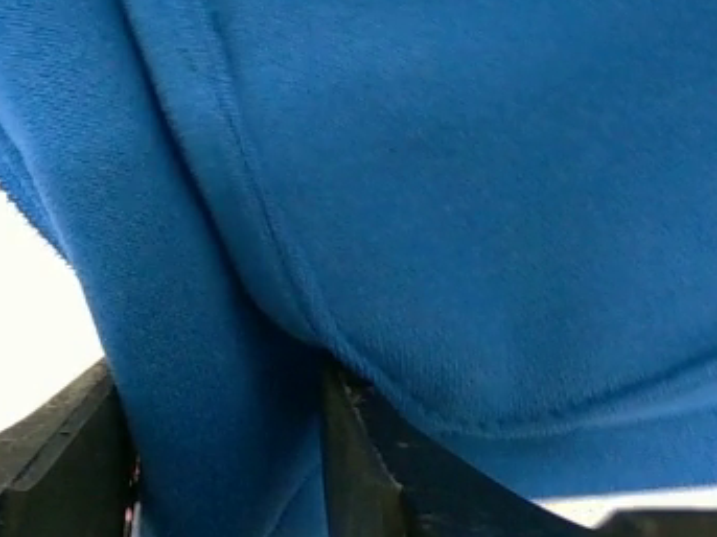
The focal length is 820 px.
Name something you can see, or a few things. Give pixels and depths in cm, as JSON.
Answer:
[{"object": "jacket", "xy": [513, 90], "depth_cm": 12.1}]

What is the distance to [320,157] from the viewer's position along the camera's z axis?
4.77 inches

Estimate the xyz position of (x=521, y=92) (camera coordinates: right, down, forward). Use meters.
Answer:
(0.023, -0.025, 0.121)

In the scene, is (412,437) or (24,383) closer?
(412,437)

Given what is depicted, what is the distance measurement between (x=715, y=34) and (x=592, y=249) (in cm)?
3.5

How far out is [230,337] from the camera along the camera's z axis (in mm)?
127

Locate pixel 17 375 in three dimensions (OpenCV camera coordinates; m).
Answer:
(-0.061, 0.019, 0.140)

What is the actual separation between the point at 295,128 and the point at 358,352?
0.038m

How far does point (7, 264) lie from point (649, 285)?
0.104 meters

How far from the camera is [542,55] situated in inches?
4.70

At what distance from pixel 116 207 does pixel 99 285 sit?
1.2 centimetres

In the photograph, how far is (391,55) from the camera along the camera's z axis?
11.7cm

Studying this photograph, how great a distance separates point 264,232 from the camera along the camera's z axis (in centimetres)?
12.4

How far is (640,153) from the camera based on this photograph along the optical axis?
127 mm

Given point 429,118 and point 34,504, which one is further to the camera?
point 429,118

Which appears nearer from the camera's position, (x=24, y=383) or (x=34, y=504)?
(x=34, y=504)

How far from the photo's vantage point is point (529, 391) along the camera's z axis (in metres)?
0.137

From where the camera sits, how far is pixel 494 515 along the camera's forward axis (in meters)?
0.080
